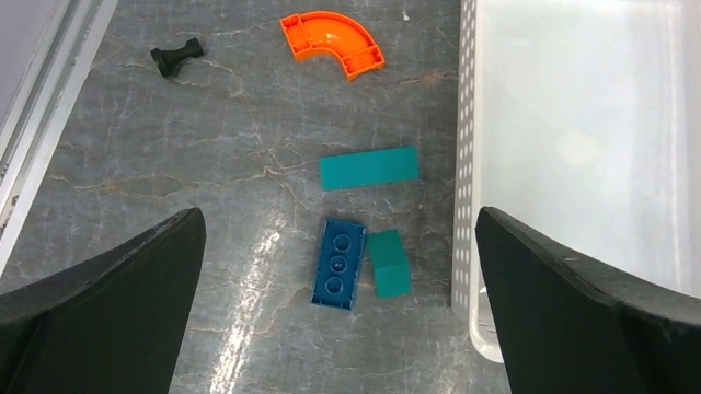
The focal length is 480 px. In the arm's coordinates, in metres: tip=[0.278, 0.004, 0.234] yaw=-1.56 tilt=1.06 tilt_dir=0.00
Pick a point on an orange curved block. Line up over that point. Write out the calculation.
Orange curved block: at (323, 32)
Going straight down, the gripper lands at: (338, 234)
Gap right in the picture ≈ -0.012 m
Gap up in the picture ≈ 0.160 m
Picture right, in the arm's axes = (cos(yaw), sin(yaw)) = (cos(-1.56), sin(-1.56)) = (0.011, -1.000)
Picture up, in the arm's axes = (-sin(yaw), cos(yaw)) = (1.000, 0.011)
Move = gap right * picture right + gap up * picture up = -0.012 * (0.011, -1.000) + 0.160 * (1.000, 0.011) = (0.160, 0.014) m
New position = tip + move = (0.278, 0.004) + (0.160, 0.014) = (0.438, 0.018) m
Distance to move = sqrt(0.160^2 + 0.014^2) = 0.161 m
Lined up before moving (within 0.02 m)? 0.161 >= 0.02, so no
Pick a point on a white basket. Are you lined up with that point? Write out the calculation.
White basket: at (627, 105)
Going straight down, the gripper lands at: (338, 234)
Gap right in the picture ≈ 0.235 m
Gap up in the picture ≈ 0.103 m
Picture right, in the arm's axes = (cos(yaw), sin(yaw)) = (cos(-1.56), sin(-1.56)) = (0.011, -1.000)
Picture up, in the arm's axes = (-sin(yaw), cos(yaw)) = (1.000, 0.011)
Move = gap right * picture right + gap up * picture up = 0.235 * (0.011, -1.000) + 0.103 * (1.000, 0.011) = (0.106, -0.234) m
New position = tip + move = (0.278, 0.004) + (0.106, -0.234) = (0.384, -0.230) m
Distance to move = sqrt(0.106^2 + (-0.234)^2) = 0.257 m
Lined up (within 0.02 m)? 0.257 >= 0.02, so no
